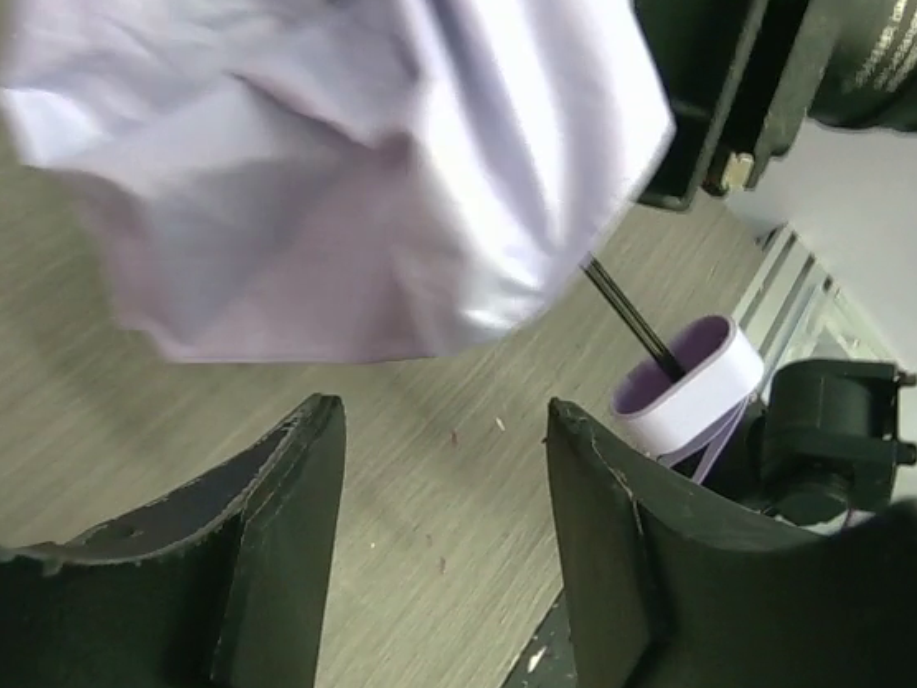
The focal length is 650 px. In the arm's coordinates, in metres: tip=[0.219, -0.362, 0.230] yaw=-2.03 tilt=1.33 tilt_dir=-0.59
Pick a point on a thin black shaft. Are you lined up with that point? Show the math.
Thin black shaft: at (677, 372)
Spot straight below the gripper: (246, 526)
Offset right in the image ≈ 0.104 m
Offset up in the image ≈ 0.037 m
Image right, in the arm's axes = (cos(yaw), sin(yaw)) = (cos(-2.03), sin(-2.03)) = (-0.443, -0.896)
Image up, in the arm's axes = (-sin(yaw), cos(yaw)) = (0.896, -0.443)
Move = offset right * image right + offset up * image up = 0.104 * (-0.443, -0.896) + 0.037 * (0.896, -0.443) = (-0.013, -0.110) m
Target = tip + move = (0.219, -0.362) + (-0.013, -0.110) = (0.206, -0.472) m
Distance to move = sqrt((-0.013)^2 + (-0.110)^2) = 0.111 m
Lined up (within 0.02 m)? 0.111 >= 0.02, so no
